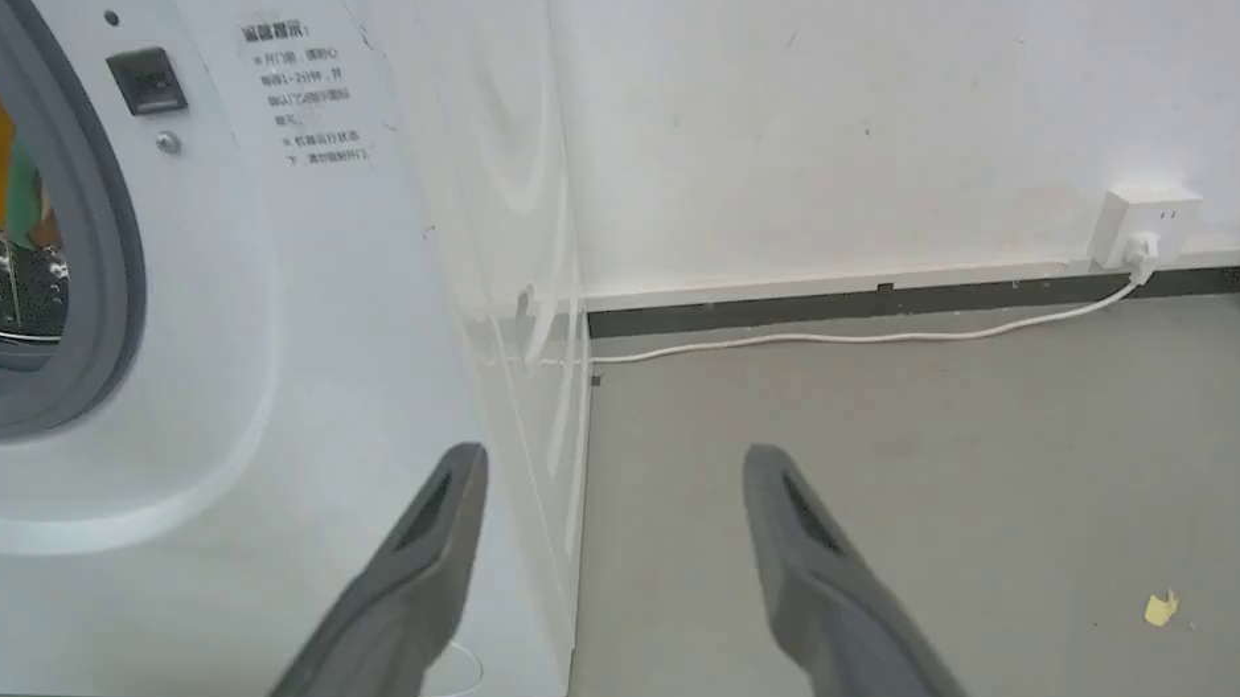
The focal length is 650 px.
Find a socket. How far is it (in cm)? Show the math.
Pixel: (1156, 210)
Edge pixels: (1100, 217), (1184, 238)
Apparent size = √((1184 - 1100)² + (238 - 217)²) = 87 px
Physical size ≈ 10.5 cm
Depth = focal length · physical size / apparent size = 650 · 10.5 / 87 = 78.4 cm
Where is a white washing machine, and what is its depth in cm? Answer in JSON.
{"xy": [103, 433], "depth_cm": 36.0}
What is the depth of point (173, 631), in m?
0.462
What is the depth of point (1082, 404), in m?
0.713
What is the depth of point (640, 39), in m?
0.669
